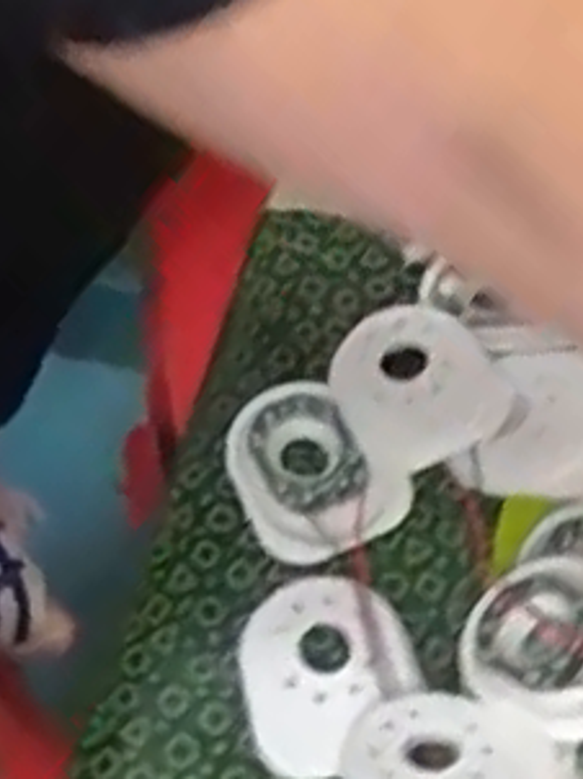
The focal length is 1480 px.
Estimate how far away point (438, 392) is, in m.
0.452
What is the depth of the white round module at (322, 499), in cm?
44.9
